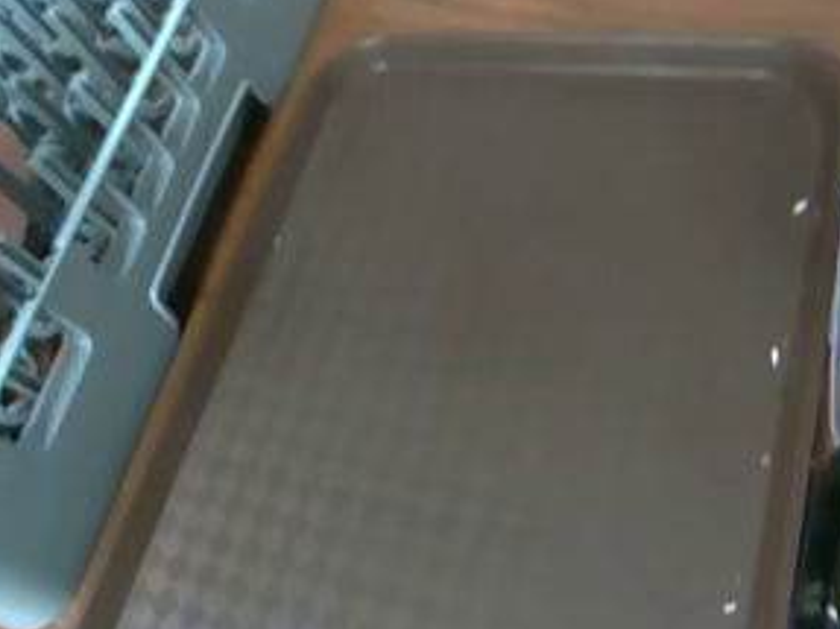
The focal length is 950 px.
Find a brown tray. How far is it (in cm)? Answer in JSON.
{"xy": [455, 548], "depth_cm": 41.1}
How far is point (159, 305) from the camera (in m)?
0.515
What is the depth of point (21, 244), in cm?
57.6
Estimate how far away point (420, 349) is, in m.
0.468
